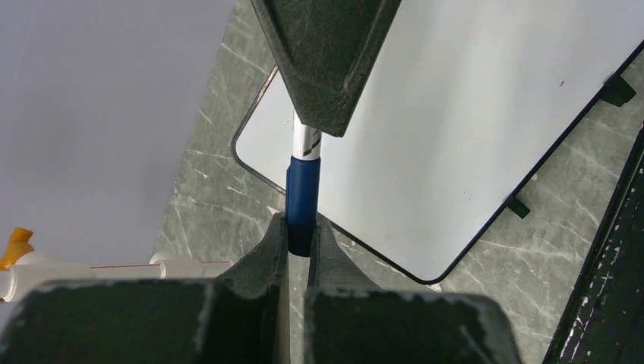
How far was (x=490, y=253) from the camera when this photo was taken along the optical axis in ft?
1.27

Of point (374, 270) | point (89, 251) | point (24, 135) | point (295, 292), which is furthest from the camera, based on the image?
point (89, 251)

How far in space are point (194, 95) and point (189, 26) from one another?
0.14 metres

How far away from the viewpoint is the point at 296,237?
4.39 inches

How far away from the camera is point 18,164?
509 mm

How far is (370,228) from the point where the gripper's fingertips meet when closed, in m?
0.25

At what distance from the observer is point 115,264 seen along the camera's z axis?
68.1 centimetres

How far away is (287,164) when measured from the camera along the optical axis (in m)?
0.38

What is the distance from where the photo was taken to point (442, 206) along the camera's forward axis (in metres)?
0.37

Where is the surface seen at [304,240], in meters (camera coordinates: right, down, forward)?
(-0.006, 0.019, 0.110)

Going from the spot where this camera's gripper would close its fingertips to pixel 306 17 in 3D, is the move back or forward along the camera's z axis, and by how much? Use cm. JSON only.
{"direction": "back", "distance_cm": 7.1}

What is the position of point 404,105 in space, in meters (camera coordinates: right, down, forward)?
(0.090, -0.084, 0.352)

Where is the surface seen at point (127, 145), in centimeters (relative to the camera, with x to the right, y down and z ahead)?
(-37.1, -7.5, 62.5)

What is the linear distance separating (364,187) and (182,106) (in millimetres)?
490

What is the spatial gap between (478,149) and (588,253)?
0.516ft

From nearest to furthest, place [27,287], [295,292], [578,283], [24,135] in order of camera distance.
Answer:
[295,292] < [27,287] < [578,283] < [24,135]

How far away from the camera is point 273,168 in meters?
0.38

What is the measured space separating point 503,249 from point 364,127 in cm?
21.9

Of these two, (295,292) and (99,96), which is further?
(99,96)

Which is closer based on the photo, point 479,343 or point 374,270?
point 479,343

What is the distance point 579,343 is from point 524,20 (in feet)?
1.10

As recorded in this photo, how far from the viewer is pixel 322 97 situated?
8.6 cm

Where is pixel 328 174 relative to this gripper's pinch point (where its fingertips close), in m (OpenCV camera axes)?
(0.014, -0.029, 0.226)

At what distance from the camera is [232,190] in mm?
626

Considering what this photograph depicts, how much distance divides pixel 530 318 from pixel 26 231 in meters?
0.61

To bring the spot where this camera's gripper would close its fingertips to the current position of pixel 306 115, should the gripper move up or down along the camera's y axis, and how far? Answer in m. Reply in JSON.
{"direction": "up", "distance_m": 0.036}

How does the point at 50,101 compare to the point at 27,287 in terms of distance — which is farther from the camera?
the point at 50,101
